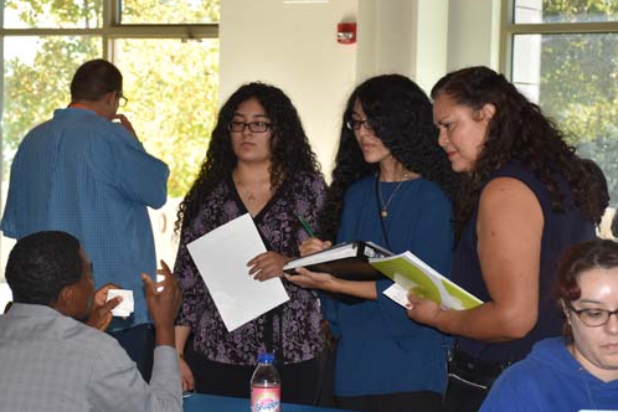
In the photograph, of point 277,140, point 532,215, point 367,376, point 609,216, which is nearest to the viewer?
point 532,215

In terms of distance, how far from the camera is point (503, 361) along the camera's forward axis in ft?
9.44

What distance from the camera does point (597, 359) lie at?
2475mm

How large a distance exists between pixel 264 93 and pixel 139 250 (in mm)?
842

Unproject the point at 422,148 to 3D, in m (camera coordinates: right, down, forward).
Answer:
(0.31, -0.16, 3.38)

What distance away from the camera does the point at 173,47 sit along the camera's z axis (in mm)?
8723

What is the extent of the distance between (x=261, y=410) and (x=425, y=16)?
466cm

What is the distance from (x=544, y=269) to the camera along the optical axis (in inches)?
110

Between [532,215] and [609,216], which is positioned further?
[609,216]

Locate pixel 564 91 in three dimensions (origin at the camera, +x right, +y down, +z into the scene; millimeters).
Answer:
(1596, -718, 7727)

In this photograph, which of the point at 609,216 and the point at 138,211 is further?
the point at 609,216

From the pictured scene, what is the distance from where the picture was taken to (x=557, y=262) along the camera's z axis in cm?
267

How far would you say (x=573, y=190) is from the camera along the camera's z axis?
2790 mm

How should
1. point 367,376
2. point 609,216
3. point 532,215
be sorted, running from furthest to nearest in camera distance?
1. point 609,216
2. point 367,376
3. point 532,215

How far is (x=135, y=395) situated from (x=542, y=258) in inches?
38.2

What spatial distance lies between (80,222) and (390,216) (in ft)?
4.60

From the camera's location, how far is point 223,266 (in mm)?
3781

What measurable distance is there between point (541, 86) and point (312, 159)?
13.4 feet

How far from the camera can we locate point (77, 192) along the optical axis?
435cm

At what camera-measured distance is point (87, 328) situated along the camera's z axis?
282 centimetres

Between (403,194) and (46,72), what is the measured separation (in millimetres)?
6215

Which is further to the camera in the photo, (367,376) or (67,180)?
(67,180)

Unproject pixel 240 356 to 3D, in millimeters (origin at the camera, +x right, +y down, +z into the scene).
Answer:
(-209, 457, 3756)
